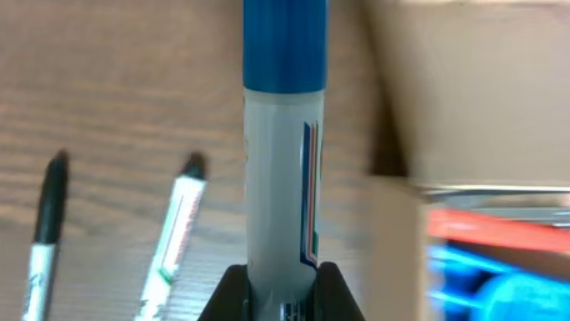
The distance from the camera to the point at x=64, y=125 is 9.7in.
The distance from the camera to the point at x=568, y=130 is 9.6in.
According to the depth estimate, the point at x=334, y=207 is 10.1in from the camera.
